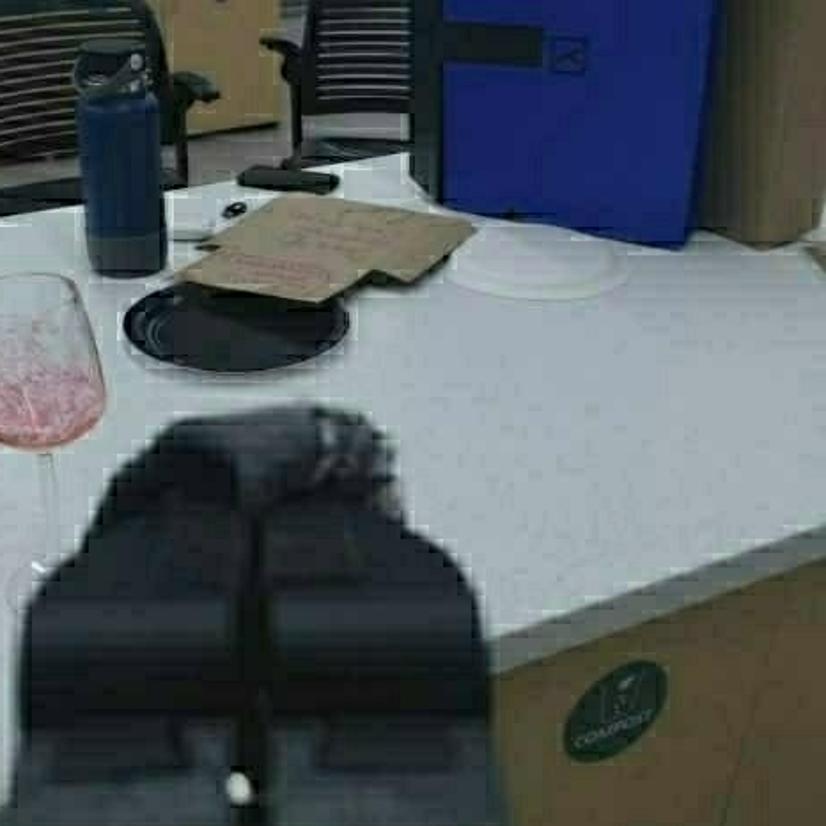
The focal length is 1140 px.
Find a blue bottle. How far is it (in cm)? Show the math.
Position in the image: (123, 162)
Endpoints: (113, 41), (130, 275)
Size in pixels = √((130 - 113)² + (275 - 41)²) = 235 px
True size ≈ 23.9 cm
Distance from the camera = focal length × true size / size in pixels = 1140 × 23.9 / 235 = 115.9 cm
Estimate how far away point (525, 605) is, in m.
0.727
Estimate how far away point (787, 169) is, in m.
1.214
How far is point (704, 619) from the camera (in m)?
0.831
